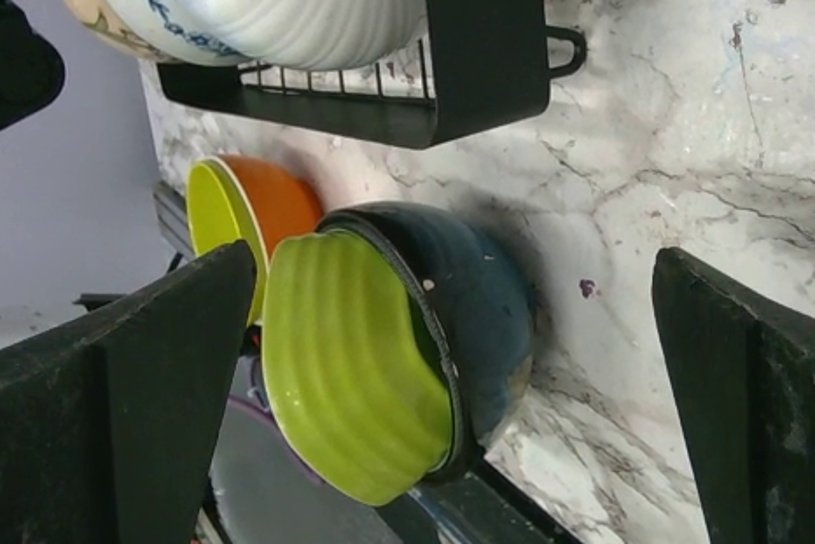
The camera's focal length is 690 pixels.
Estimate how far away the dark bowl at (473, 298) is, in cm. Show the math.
Physical span ≈ 10.0 cm
Opposite edges: (400, 201), (500, 430)
Apparent span = √((500 − 400)² + (430 − 201)²) = 250 px
Distance from the camera = focal length × physical span / apparent span = 690 × 10.0 / 250 = 27.6 cm
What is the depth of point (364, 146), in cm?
39.7
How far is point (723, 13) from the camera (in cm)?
20.4
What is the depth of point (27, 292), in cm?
77.9
